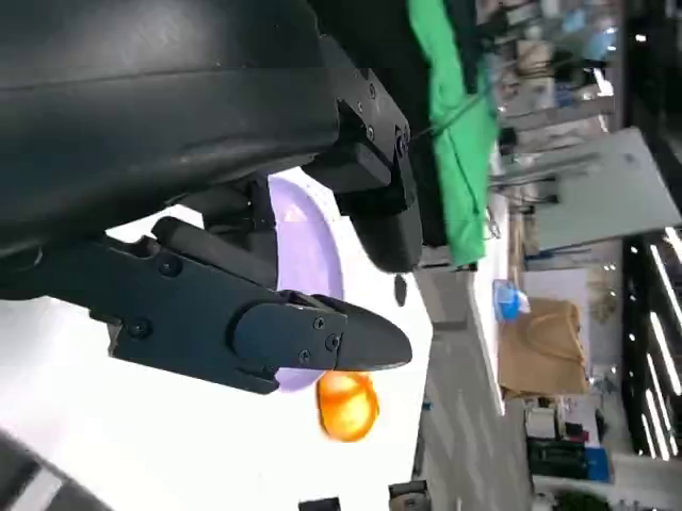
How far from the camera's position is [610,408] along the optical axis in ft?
18.164

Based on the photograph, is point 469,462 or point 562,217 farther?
point 469,462

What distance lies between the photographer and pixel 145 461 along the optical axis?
26.2 cm

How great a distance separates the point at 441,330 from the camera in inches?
50.95

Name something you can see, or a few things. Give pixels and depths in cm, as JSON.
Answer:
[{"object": "plate", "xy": [310, 257], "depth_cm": 46.6}]

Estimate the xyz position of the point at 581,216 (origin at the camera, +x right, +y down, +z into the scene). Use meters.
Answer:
(0.688, -0.120, 1.223)

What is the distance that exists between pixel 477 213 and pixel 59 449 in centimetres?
86.9

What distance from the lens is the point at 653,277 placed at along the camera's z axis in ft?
16.279

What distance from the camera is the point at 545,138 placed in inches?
215.23

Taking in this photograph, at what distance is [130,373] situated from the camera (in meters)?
0.260

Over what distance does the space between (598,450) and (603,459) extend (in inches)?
4.24

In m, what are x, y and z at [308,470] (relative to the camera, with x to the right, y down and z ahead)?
(-0.039, 0.216, 0.422)

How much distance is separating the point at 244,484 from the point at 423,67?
2.244 feet

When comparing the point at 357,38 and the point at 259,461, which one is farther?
the point at 357,38

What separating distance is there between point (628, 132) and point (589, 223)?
0.370m

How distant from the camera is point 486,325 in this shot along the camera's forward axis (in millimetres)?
1135

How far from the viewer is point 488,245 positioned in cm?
127.3
